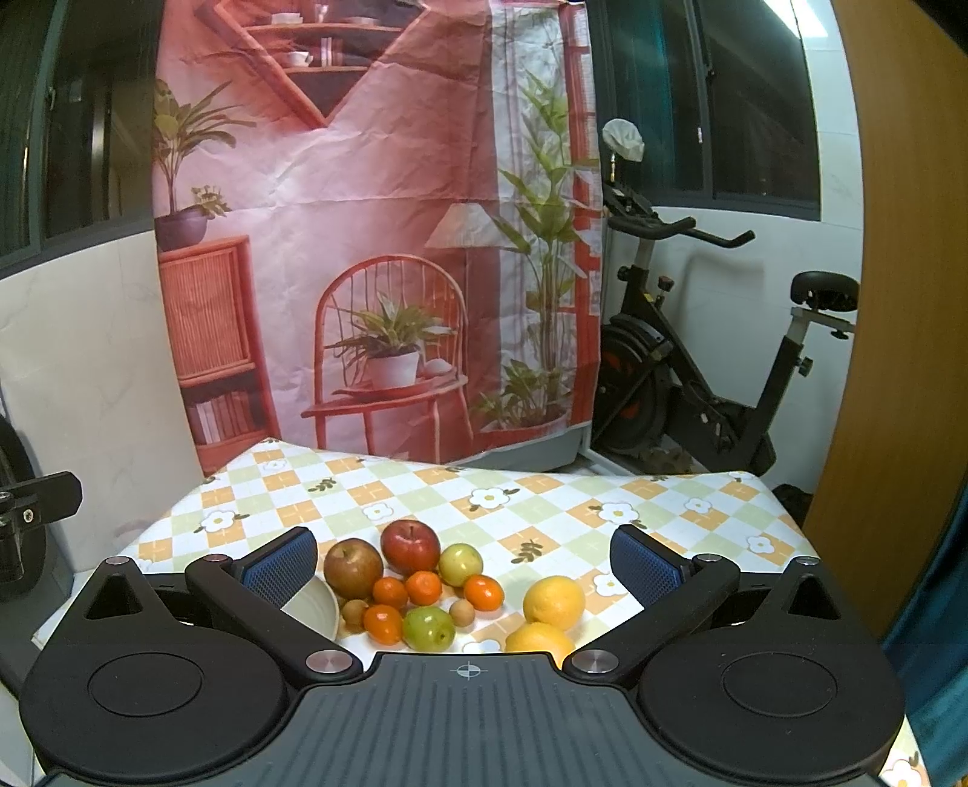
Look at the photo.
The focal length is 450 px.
If this photo were printed as a transparency, would the plate at (314, 605) appear on the left or right when viewed face-up? left
Which border of the frame, right or left, lies nearest the plate at (314, 605)? left
